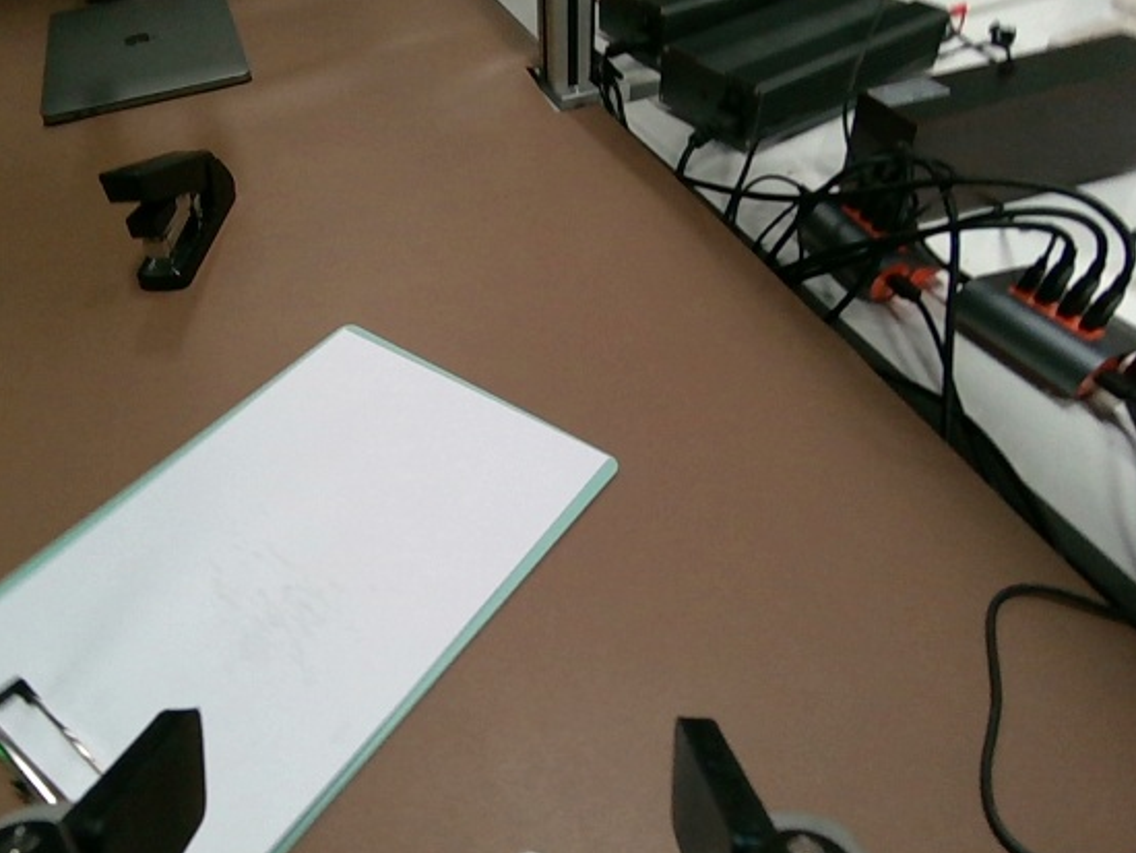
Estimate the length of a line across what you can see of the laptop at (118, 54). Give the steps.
True size ~ 20.9 cm
Edge pixels: (47, 70), (234, 28)
Size in the image = sqrt((234 - 47)**2 + (70 - 28)**2) = 192 px
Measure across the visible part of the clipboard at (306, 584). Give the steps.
True size ~ 29.9 cm
Edge pixels: (57, 796), (515, 408)
Size in the image = sqrt((515 - 57)**2 + (796 - 408)**2) = 600 px
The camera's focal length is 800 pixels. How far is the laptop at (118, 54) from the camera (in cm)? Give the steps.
Distance = focal length * true size / size in the image = 800 * 20.9 / 192 = 87.1 cm
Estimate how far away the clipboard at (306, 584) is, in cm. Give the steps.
Distance = focal length * true size / size in the image = 800 * 29.9 / 600 = 39.9 cm
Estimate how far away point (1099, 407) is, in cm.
45.9
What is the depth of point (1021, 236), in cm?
57.3
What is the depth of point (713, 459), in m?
0.448
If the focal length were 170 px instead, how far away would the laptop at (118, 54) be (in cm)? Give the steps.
Distance = focal length * true size / size in the image = 170 * 20.9 / 192 = 18.5 cm
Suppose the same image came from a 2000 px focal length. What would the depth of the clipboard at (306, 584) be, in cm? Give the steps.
Distance = focal length * true size / size in the image = 2000 * 29.9 / 600 = 99.7 cm
